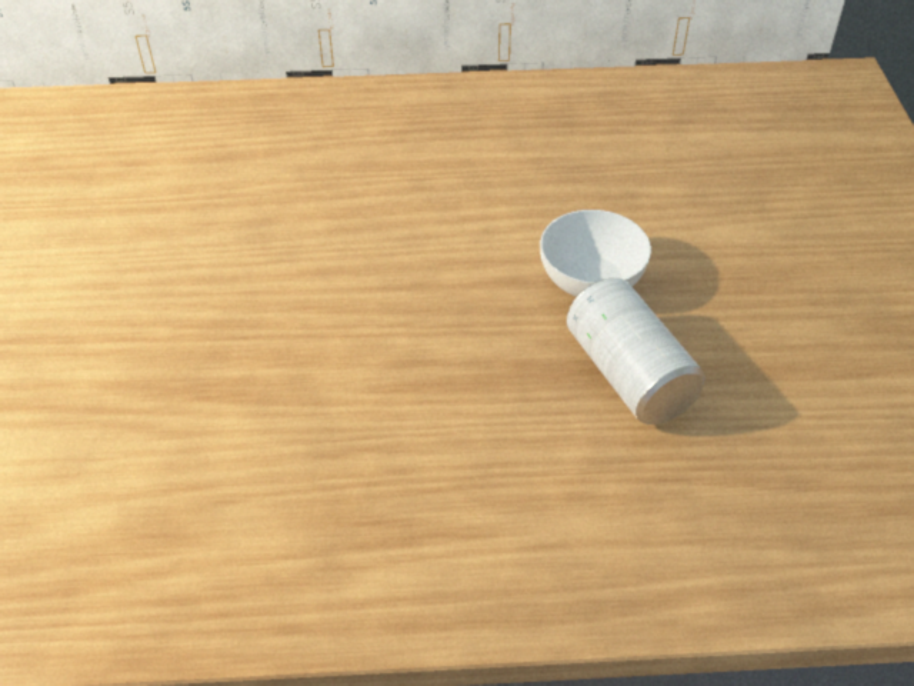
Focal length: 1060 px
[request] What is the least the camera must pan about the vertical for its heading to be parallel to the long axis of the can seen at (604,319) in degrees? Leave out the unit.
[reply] 25
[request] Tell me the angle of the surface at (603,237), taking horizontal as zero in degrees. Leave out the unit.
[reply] 57
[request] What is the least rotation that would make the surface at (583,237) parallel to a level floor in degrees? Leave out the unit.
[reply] 55
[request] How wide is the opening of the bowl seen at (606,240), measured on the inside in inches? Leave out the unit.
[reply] 3.9
